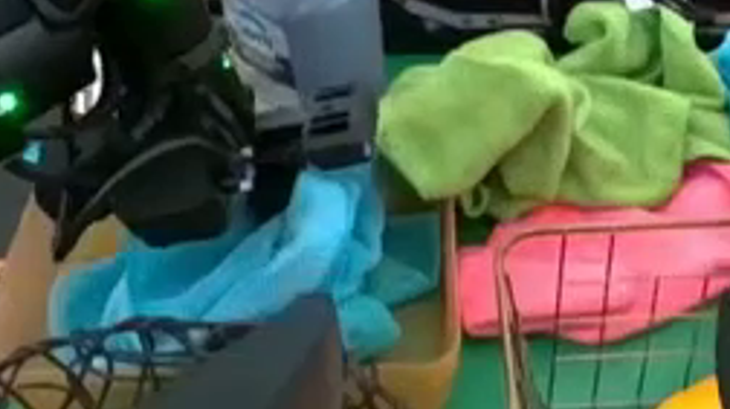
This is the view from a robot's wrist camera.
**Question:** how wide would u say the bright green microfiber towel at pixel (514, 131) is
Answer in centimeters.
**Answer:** 11.8 centimeters.

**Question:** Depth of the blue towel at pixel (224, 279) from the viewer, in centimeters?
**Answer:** 48.9 centimeters.

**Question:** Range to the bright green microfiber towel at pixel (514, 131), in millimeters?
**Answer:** 535 millimeters.

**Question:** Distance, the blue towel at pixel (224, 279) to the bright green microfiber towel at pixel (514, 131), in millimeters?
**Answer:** 180 millimeters.

